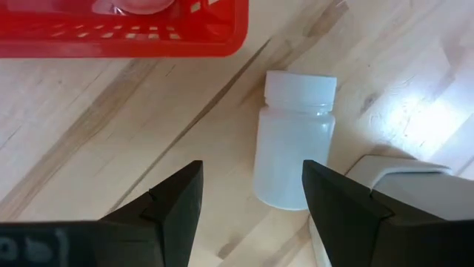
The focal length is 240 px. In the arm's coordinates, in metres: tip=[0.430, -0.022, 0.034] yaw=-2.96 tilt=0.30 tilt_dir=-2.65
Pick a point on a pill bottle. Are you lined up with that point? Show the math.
Pill bottle: pixel (293, 137)
Going straight down, the gripper lands at: (233, 144)
Gap right in the picture ≈ 0.021 m
Gap up in the picture ≈ 0.012 m
Picture right, in the arm's axes = (cos(yaw), sin(yaw)) = (cos(-2.96), sin(-2.96)) = (-0.984, -0.181)
Picture up, in the arm's axes = (-sin(yaw), cos(yaw)) = (0.181, -0.984)
Move = gap right × picture right + gap up × picture up = 0.021 × (-0.984, -0.181) + 0.012 × (0.181, -0.984) = (-0.018, -0.016) m
New position = tip + move = (0.430, -0.022) + (-0.018, -0.016) = (0.412, -0.038) m
Distance to move = √((-0.018)² + (-0.016)²) = 0.024 m
Lined up (within 0.02 m)? 0.024 ≥ 0.02, so no
